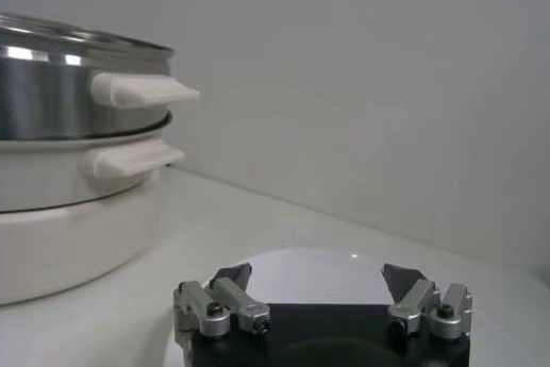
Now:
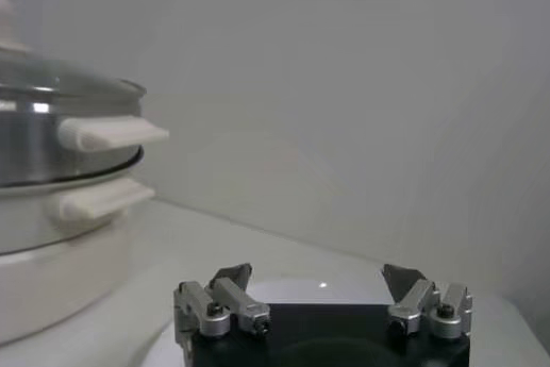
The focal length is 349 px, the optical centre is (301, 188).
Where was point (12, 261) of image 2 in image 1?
[47, 216]
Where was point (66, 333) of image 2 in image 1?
[99, 291]
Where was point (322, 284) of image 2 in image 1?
[353, 255]
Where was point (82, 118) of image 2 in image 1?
[114, 73]
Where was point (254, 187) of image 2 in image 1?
[281, 157]
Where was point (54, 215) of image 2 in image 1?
[88, 172]
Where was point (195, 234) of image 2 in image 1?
[221, 202]
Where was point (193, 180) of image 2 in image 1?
[219, 148]
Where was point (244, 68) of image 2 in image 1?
[274, 32]
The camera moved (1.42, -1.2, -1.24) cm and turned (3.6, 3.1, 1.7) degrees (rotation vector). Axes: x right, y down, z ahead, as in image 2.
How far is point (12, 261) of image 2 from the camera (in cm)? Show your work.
Same point in image 1: (47, 216)
Lens distortion: small
Without the rotation = (47, 216) rotated by (-3.6, -3.1, -1.7) degrees = (16, 248)
Parallax in y = 248 − 261 = -13 px
Pixels from centre = 248 − 188 = 60 px
Depth = (focal length × move down − pixels from centre × move ahead) / parallax = (349 × (-1.2) − 60 × (-1.24)) / (-13) = (-418.8 − (-74.4)) / (-13) = -344.4 / (-13) = 26.5 cm
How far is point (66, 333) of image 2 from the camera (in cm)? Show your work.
Same point in image 1: (99, 291)
Lens distortion: small
Without the rotation = (99, 291) rotated by (-3.6, -3.1, -1.7) degrees = (72, 326)
Parallax in y = 326 − 333 = -7 px, too small to triangulate
Depth ≈ 32.1 cm
